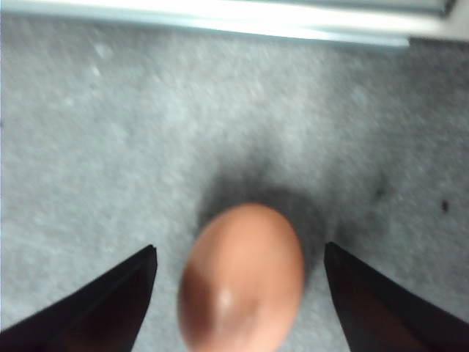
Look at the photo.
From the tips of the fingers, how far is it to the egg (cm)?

1.7 centimetres.

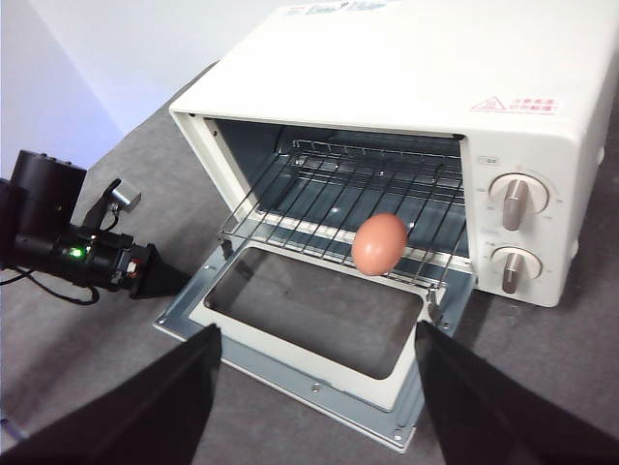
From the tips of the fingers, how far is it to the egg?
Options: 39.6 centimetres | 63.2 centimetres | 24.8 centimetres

24.8 centimetres

